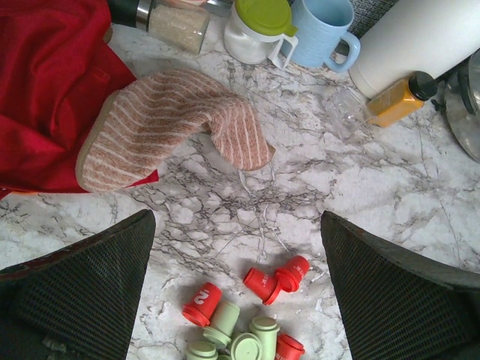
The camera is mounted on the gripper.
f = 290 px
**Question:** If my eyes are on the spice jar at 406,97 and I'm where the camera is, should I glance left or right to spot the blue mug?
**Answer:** left

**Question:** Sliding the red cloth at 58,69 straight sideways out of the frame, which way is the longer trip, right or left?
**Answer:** right

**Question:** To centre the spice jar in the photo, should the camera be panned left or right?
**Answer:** right

